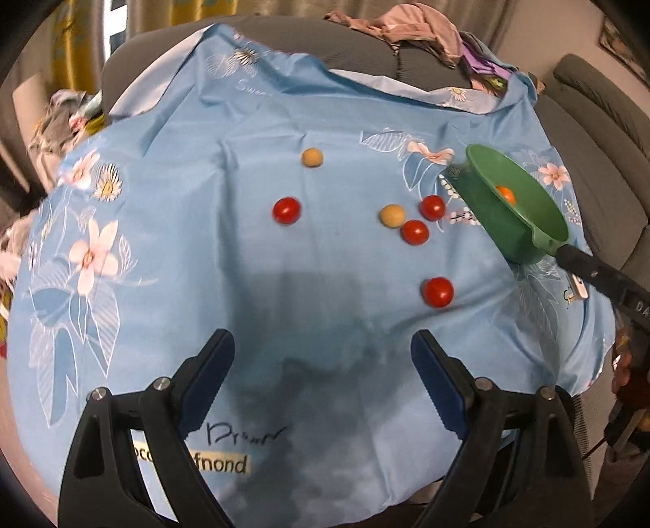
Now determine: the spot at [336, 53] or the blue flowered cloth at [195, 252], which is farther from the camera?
spot at [336, 53]

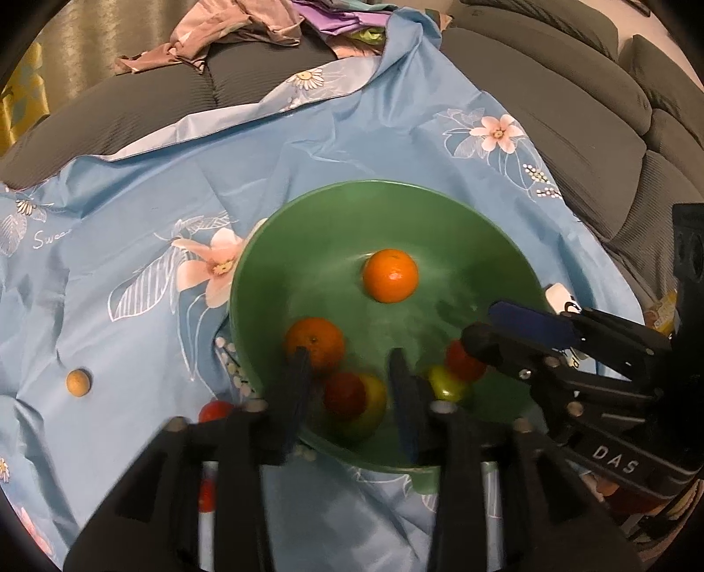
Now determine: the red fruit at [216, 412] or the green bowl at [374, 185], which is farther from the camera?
green bowl

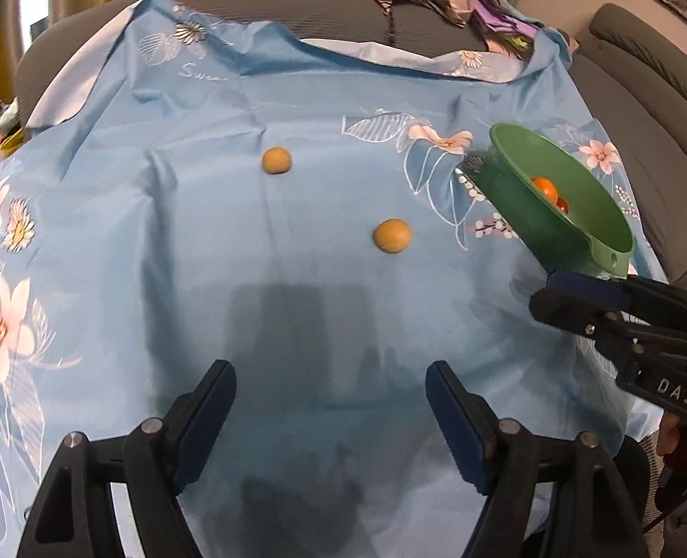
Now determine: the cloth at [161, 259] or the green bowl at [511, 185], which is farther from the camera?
green bowl

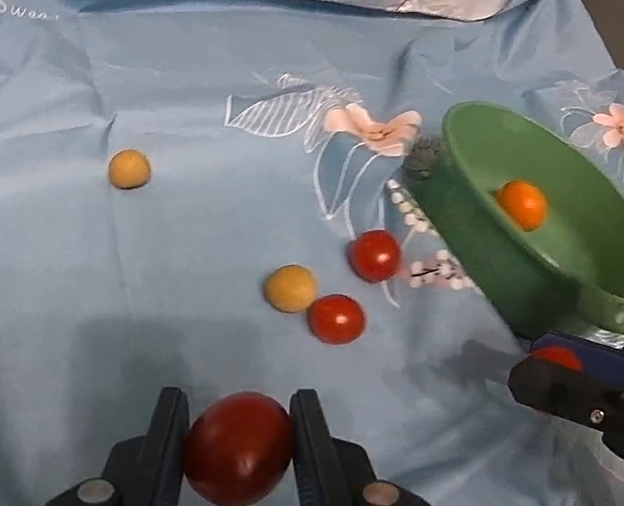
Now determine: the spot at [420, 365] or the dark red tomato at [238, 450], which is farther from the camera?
spot at [420, 365]

